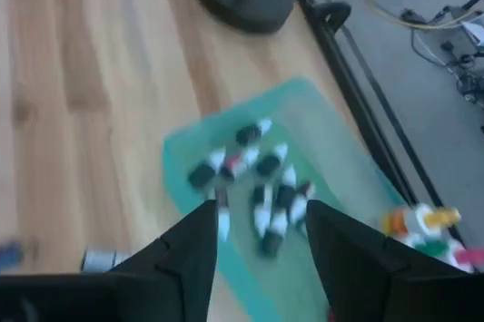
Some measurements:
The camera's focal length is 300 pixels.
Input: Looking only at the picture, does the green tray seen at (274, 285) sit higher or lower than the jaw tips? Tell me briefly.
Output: In the picture, the green tray seen at (274, 285) appears lower than the jaw tips.
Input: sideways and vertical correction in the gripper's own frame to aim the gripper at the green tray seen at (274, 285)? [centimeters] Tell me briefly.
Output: You'd move 2.7 centimeters right and 15.3 centimeters down.
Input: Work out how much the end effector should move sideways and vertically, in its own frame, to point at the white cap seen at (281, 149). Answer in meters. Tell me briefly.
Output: Go 0.041 meters right and 0.049 meters down.
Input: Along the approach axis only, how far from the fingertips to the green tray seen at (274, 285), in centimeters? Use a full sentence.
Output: The fingertips would draw even with the green tray seen at (274, 285) after a forward move of 12.3 centimeters.
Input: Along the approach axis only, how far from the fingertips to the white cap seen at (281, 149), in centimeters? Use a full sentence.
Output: Depth-wise, along the approach, the white cap seen at (281, 149) lies in front of the fingers by 21.8 centimeters.
